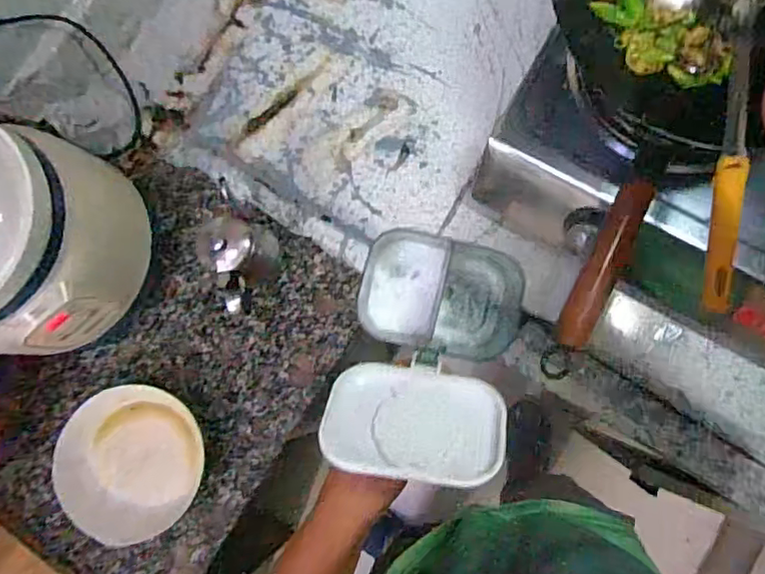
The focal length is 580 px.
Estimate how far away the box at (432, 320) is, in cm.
43.8
